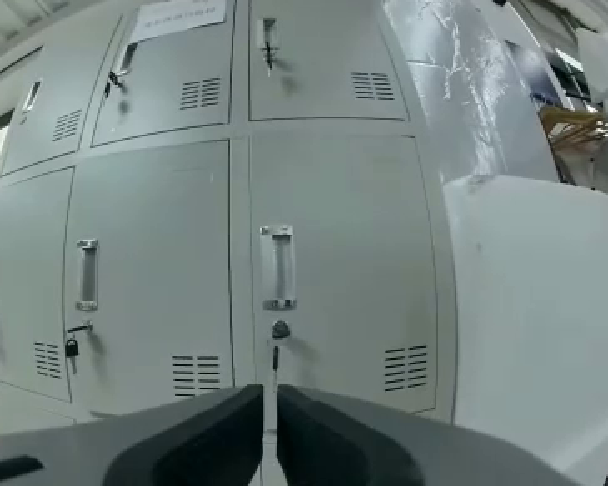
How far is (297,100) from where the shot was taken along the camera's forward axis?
1.255ft

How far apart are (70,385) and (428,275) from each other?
0.596 metres

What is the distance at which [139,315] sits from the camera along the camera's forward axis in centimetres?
30.0

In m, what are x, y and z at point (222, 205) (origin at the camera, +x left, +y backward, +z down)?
(0.114, -0.341, -0.054)

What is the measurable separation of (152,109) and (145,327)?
0.366 meters

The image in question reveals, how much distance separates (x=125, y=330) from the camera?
293 millimetres

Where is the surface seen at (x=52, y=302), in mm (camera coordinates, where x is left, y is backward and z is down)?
(420, -292, 94)

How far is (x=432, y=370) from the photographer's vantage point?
1.067ft

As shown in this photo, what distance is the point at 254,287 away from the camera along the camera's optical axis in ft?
1.072

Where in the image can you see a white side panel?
[525, 302]

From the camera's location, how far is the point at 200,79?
38.1 centimetres

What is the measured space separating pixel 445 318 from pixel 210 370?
0.333 metres

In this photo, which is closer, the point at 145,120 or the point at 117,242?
the point at 117,242

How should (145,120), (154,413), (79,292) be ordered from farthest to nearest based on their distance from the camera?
(145,120) → (79,292) → (154,413)

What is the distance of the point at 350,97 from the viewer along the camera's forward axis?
39.1 cm

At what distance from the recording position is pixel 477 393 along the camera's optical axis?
261 millimetres

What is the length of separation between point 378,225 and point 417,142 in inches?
6.32

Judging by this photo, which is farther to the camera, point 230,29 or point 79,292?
point 230,29
